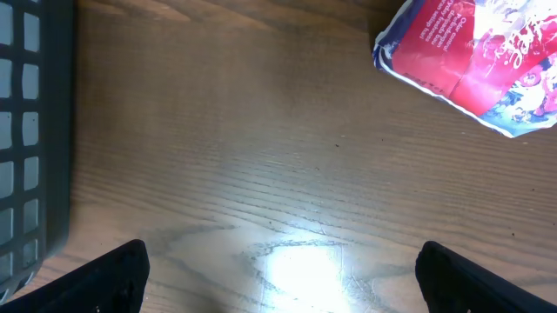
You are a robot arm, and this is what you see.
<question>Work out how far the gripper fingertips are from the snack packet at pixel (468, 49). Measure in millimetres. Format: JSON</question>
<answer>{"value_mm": 177}</answer>
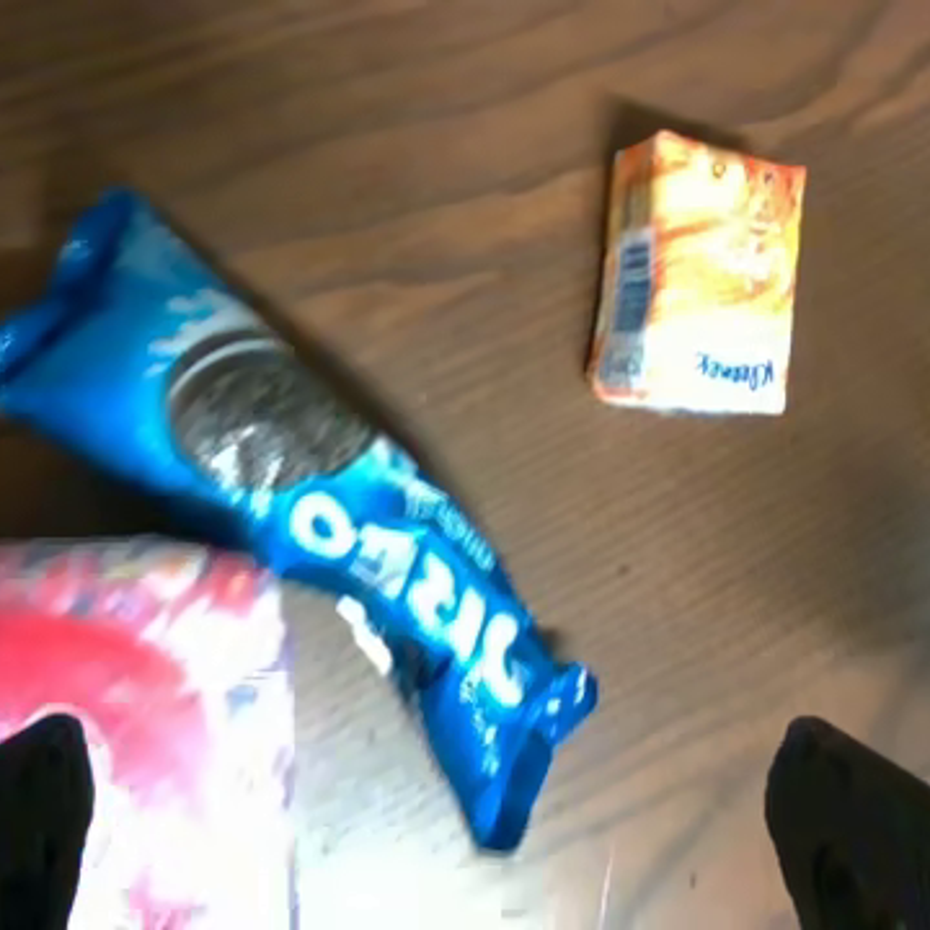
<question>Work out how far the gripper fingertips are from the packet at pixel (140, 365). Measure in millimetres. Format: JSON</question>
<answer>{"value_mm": 116}</answer>
